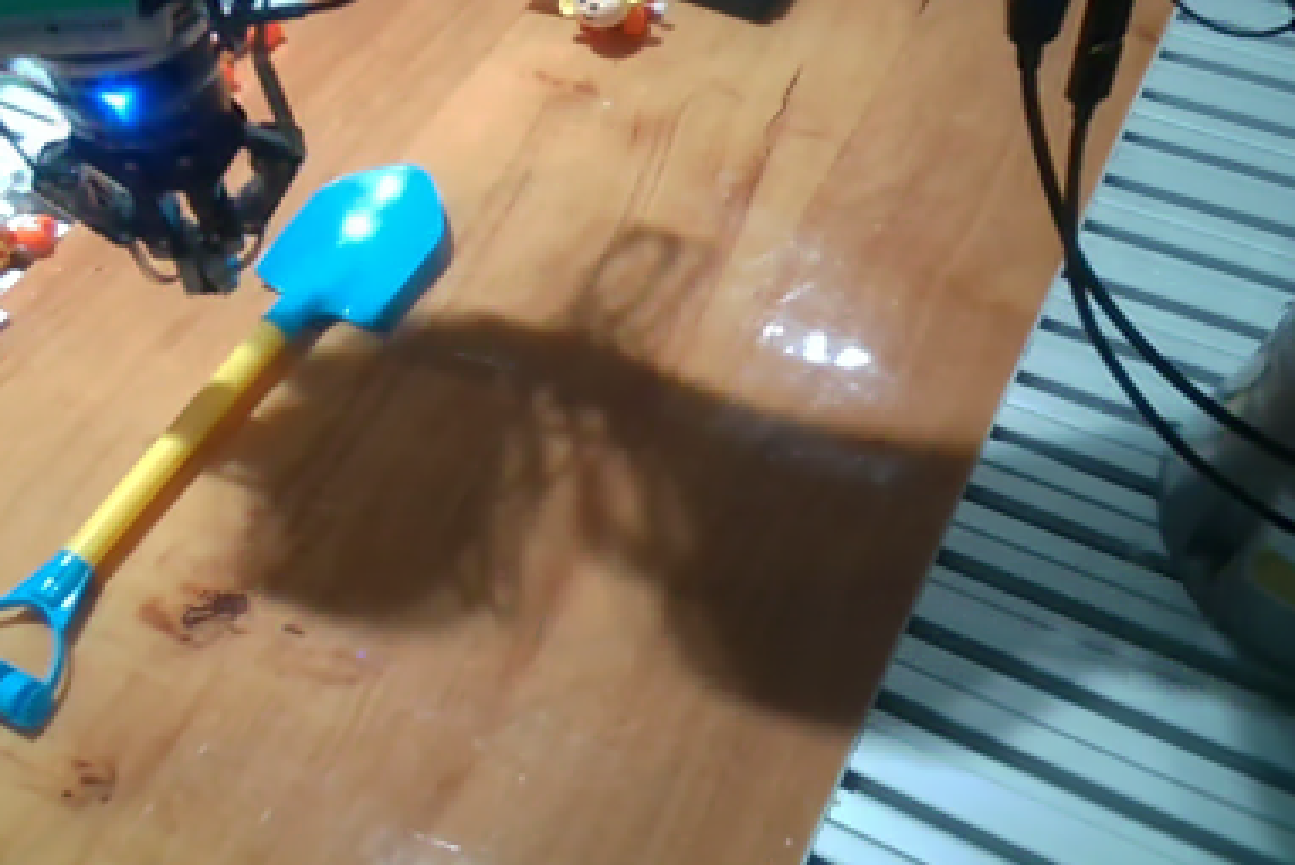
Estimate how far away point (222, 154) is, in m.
0.767
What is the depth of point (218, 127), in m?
0.755
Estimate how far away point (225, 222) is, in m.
0.805
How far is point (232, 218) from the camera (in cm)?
80.3
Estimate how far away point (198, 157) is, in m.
0.764
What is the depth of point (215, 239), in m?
0.805
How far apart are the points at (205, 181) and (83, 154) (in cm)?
5.8
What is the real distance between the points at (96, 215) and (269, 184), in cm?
9.0
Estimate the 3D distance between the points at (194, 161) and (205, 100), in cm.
3.9
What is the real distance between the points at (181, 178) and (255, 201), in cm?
4.0
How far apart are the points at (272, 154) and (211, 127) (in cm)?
3.3
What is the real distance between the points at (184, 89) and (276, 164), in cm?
6.7
